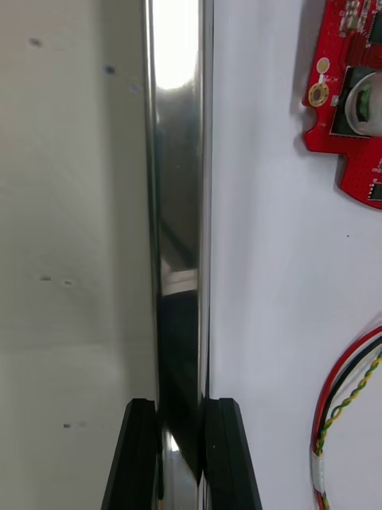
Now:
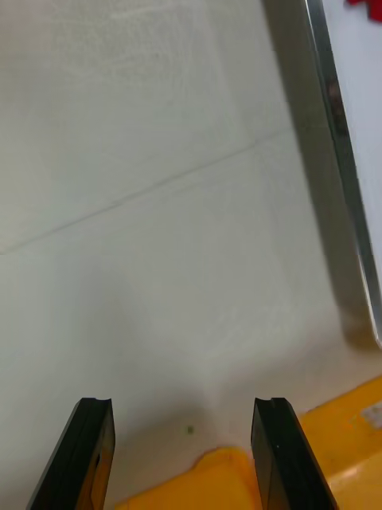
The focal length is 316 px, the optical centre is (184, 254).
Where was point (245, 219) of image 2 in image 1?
out of view
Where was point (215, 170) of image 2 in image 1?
out of view
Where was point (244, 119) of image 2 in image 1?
out of view
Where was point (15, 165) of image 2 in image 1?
[293, 212]
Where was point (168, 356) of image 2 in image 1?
out of view
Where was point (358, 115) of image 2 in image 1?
out of view
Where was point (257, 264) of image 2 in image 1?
out of view
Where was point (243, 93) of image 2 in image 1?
out of view
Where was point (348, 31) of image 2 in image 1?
out of view
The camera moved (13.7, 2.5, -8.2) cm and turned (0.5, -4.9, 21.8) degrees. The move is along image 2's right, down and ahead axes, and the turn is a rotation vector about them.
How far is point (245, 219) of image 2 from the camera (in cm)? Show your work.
Match in image 1: out of view, so can't triangulate
Estimated depth ~ 22.2 cm
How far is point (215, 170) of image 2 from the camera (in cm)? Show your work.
Match in image 1: out of view, so can't triangulate
Estimated depth ~ 20.9 cm
